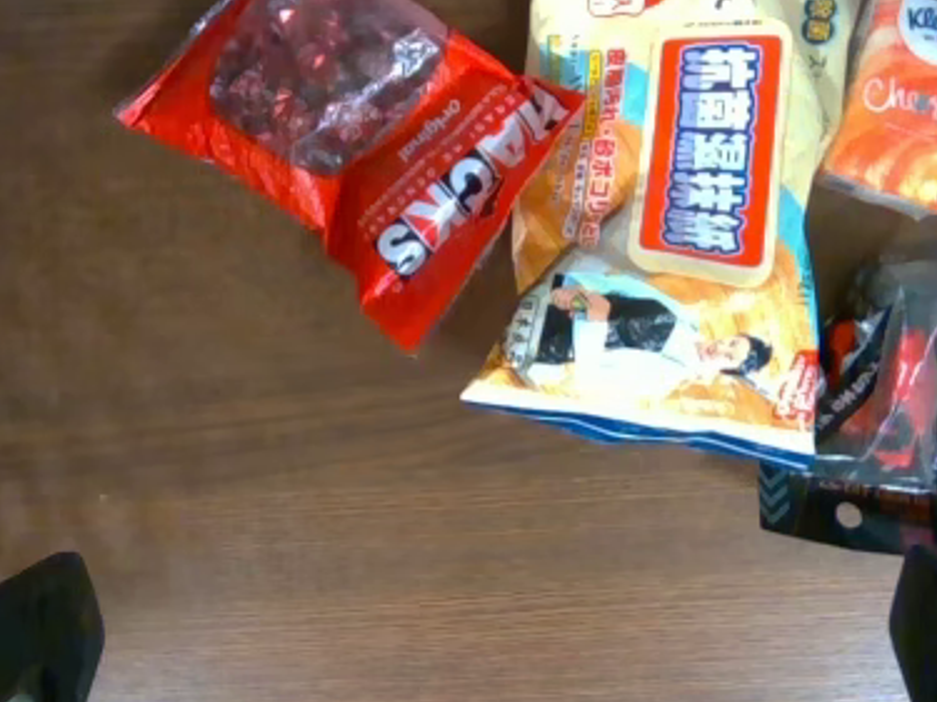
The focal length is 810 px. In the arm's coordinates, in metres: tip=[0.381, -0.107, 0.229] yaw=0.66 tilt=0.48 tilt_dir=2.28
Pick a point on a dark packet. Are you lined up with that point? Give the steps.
Dark packet: pixel (875, 395)
Where the gripper would land: (511, 414)
Offset right in the picture: about 0.133 m
Offset up in the picture: about 0.008 m
Picture right, in the arm's axes = (cos(yaw), sin(yaw)) = (cos(0.66), sin(0.66)) = (0.790, 0.613)
Picture up, in the arm's axes = (-sin(yaw), cos(yaw)) = (-0.613, 0.790)
Move = offset right * picture right + offset up * picture up = 0.133 * (0.790, 0.613) + 0.008 * (-0.613, 0.790) = (0.100, 0.088) m
New position = tip + move = (0.381, -0.107) + (0.100, 0.088) = (0.481, -0.019) m
Length of the move = sqrt(0.100^2 + 0.088^2) = 0.133 m
Lined up (within 0.02 m)? 0.133 >= 0.02, so no
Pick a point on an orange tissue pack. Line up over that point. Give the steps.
Orange tissue pack: pixel (920, 86)
Where the gripper would land: (511, 414)
Offset right in the picture: about 0.150 m
Offset up in the picture: about 0.123 m
Picture right, in the arm's axes = (cos(yaw), sin(yaw)) = (cos(0.66), sin(0.66)) = (0.790, 0.613)
Picture up, in the arm's axes = (-sin(yaw), cos(yaw)) = (-0.613, 0.790)
Move = offset right * picture right + offset up * picture up = 0.150 * (0.790, 0.613) + 0.123 * (-0.613, 0.790) = (0.043, 0.189) m
New position = tip + move = (0.381, -0.107) + (0.043, 0.189) = (0.424, 0.082) m
Length of the move = sqrt(0.043^2 + 0.189^2) = 0.194 m
Lined up already (within 0.02 m)? 0.194 >= 0.02, so no
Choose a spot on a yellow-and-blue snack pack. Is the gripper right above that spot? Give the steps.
Yellow-and-blue snack pack: pixel (685, 181)
Where the gripper would land: (511, 414)
Offset right in the picture: about 0.061 m
Offset up in the picture: about 0.085 m
Picture right, in the arm's axes = (cos(yaw), sin(yaw)) = (cos(0.66), sin(0.66)) = (0.790, 0.613)
Picture up, in the arm's axes = (-sin(yaw), cos(yaw)) = (-0.613, 0.790)
Move = offset right * picture right + offset up * picture up = 0.061 * (0.790, 0.613) + 0.085 * (-0.613, 0.790) = (-0.004, 0.105) m
New position = tip + move = (0.381, -0.107) + (-0.004, 0.105) = (0.377, -0.002) m
Length of the move = sqrt((-0.004)^2 + 0.105^2) = 0.105 m
Lined up (within 0.02 m)? 0.105 >= 0.02, so no
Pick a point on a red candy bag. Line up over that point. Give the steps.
Red candy bag: pixel (356, 118)
Where the gripper would land: (511, 414)
Offset right in the picture: about -0.060 m
Offset up in the picture: about 0.109 m
Picture right, in the arm's axes = (cos(yaw), sin(yaw)) = (cos(0.66), sin(0.66)) = (0.790, 0.613)
Picture up, in the arm's axes = (-sin(yaw), cos(yaw)) = (-0.613, 0.790)
Move = offset right * picture right + offset up * picture up = -0.060 * (0.790, 0.613) + 0.109 * (-0.613, 0.790) = (-0.114, 0.049) m
New position = tip + move = (0.381, -0.107) + (-0.114, 0.049) = (0.267, -0.058) m
Length of the move = sqrt((-0.114)^2 + 0.049^2) = 0.124 m
Lined up already (within 0.02 m)? 0.124 >= 0.02, so no
